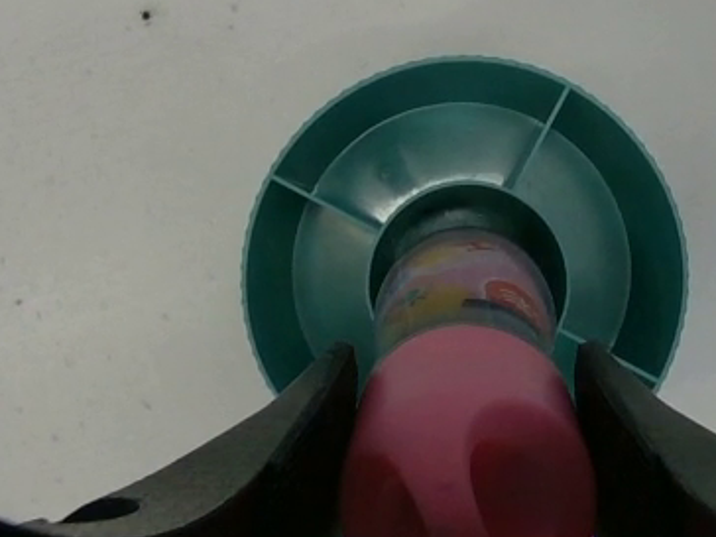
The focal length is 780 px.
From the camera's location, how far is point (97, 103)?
36.5cm

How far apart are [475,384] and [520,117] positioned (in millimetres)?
153

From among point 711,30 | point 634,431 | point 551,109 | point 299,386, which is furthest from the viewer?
point 711,30

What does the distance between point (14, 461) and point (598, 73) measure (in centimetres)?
31.7

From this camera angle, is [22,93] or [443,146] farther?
[22,93]

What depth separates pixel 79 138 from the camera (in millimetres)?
366

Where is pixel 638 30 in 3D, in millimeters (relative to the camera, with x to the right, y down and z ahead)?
(128, -109, 337)

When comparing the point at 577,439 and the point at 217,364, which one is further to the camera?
the point at 217,364

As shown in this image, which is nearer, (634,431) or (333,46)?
(634,431)

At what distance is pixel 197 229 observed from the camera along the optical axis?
14.23 inches

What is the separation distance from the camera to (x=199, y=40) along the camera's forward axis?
359 millimetres

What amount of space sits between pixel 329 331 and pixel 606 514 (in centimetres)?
17.6

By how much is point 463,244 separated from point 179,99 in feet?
0.66

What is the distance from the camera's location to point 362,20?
351 millimetres

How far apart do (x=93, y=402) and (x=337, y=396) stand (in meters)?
0.27

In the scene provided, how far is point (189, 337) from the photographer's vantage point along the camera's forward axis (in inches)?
14.30

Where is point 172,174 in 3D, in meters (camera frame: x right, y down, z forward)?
(-0.082, -0.043, 0.362)

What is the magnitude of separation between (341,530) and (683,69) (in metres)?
0.29

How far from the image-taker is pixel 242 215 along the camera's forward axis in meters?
0.36

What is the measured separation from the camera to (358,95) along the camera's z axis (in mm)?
256

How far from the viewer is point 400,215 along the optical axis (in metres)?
0.23

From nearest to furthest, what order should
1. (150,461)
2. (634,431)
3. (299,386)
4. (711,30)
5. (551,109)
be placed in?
1. (634,431)
2. (299,386)
3. (551,109)
4. (711,30)
5. (150,461)

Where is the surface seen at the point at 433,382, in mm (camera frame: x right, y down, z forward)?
(13, 19, 130)
